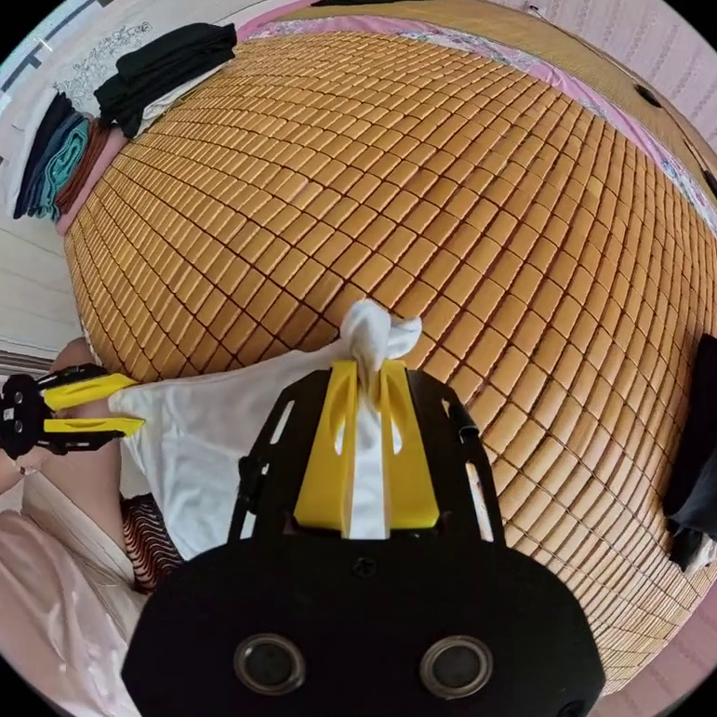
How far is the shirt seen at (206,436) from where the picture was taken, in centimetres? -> Roughly 23.1 centimetres.
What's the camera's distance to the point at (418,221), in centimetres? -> Roughly 24.0 centimetres.
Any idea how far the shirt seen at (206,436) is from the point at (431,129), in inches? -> Roughly 17.7 inches.
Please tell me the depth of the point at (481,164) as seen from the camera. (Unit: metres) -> Roughly 0.237 metres.
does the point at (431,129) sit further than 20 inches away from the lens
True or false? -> False.
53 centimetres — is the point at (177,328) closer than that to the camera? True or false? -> True.
